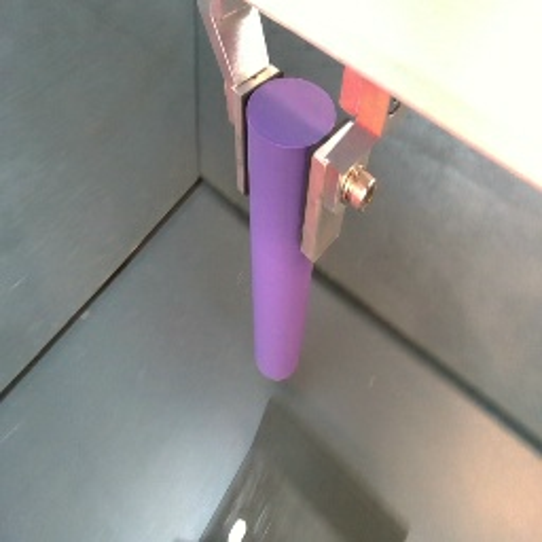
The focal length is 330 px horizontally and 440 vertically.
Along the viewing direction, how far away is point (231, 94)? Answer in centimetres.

About 13.6 centimetres.

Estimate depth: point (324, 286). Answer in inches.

About 13.9 inches.

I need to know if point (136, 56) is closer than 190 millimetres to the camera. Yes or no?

No.

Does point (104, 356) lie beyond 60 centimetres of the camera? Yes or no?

No.

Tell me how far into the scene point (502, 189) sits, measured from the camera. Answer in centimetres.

About 27.3 centimetres.

